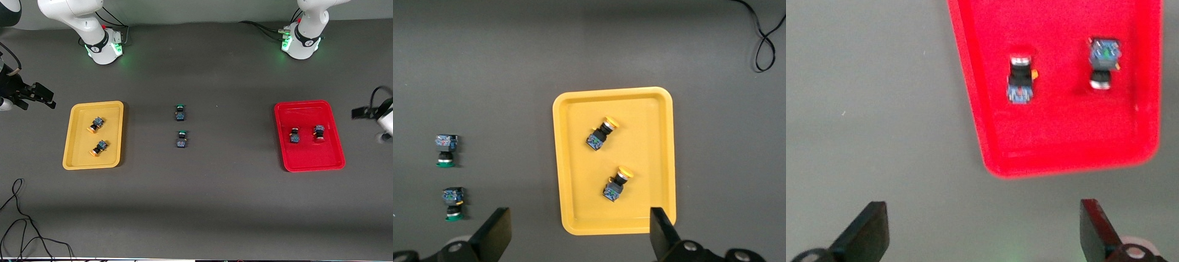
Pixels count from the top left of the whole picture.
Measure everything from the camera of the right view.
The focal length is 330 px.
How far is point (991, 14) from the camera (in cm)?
44.9
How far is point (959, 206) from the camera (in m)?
0.574
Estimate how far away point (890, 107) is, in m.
0.502
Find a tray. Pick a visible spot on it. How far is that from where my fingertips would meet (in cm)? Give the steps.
Where the fingertips would meet: at (985, 221), depth ≈ 16.4 cm
Tray: at (1071, 1), depth ≈ 43.8 cm
Forward = object depth - fingertip depth = 43.8 - 16.4 = 27.4 cm
Right of the fingertips ≈ 9.8 cm
Down from the fingertips ≈ -19.0 cm
Straight-line distance = √(forward² + right² + down²) = √(27.4² + 9.8² + (-19.0)²) = 34.8 cm
